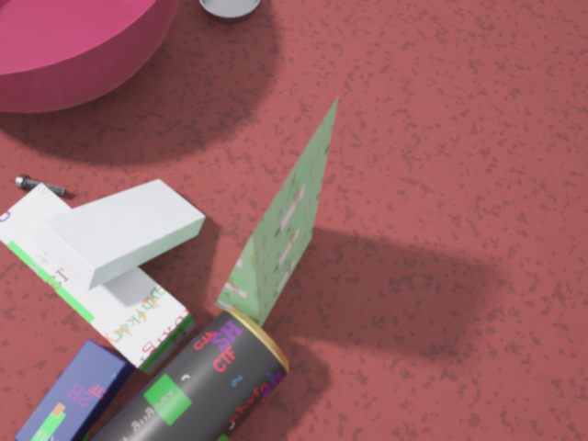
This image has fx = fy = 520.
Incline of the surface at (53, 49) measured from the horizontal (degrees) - 0 degrees
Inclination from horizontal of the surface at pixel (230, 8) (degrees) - 0 degrees
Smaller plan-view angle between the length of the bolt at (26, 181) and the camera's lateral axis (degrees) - 14 degrees
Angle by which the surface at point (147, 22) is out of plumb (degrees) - 3 degrees
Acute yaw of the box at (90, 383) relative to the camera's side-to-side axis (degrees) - 60 degrees
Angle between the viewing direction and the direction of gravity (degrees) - 24 degrees
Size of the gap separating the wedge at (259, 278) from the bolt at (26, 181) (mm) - 132 millimeters
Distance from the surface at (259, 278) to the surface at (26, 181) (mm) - 214 millimeters
